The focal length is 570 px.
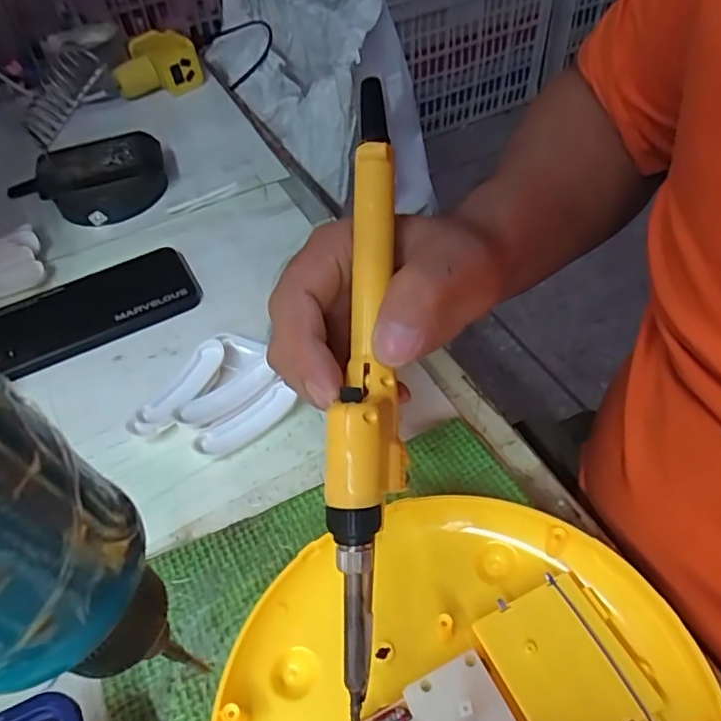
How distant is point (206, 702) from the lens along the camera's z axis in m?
0.24

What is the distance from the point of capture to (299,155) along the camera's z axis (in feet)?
2.28

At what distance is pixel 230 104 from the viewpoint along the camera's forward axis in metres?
0.67

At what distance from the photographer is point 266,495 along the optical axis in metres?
0.32

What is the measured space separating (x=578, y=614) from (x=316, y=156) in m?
0.59

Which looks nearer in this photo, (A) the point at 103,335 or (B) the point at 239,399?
(B) the point at 239,399

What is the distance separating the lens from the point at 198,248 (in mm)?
477

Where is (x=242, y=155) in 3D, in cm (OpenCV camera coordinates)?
(-11.5, -19.8, 57.9)

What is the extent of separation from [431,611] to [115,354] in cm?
28.6

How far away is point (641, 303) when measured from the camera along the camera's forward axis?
140.5 centimetres

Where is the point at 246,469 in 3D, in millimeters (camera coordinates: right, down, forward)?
(-67, 65, 334)

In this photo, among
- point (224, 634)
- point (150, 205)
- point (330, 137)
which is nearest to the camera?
point (224, 634)

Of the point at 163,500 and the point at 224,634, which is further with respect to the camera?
the point at 163,500

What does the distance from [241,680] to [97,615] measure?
0.17 metres

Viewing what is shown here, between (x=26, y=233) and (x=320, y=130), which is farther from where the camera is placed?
(x=320, y=130)

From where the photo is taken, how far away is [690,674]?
206mm

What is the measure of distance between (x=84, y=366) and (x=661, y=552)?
0.38m

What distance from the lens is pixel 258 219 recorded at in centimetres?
50.1

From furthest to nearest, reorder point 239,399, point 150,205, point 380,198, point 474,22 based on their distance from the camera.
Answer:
point 474,22, point 150,205, point 239,399, point 380,198

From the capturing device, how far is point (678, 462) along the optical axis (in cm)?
28.9

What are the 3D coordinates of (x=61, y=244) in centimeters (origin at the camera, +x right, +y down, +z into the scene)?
(-26.0, -9.9, 51.0)

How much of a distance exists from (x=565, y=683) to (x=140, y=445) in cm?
26.5

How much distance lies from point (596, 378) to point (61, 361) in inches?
45.53
